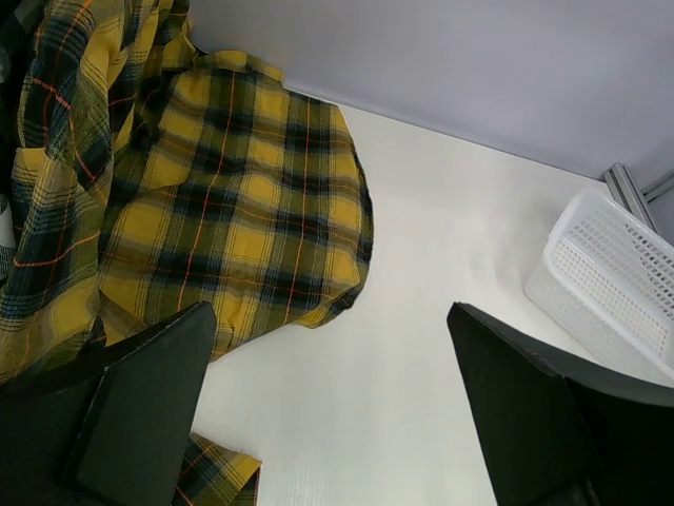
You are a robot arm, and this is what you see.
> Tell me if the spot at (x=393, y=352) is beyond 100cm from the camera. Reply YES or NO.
NO
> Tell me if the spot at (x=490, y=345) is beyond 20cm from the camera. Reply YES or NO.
NO
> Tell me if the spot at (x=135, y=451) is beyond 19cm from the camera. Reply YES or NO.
NO
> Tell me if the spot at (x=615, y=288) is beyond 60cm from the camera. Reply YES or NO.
YES
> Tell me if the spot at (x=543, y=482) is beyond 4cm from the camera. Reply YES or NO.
YES
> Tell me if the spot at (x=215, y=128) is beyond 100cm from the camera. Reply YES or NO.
NO
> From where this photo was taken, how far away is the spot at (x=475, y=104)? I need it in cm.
Roughly 81.7cm
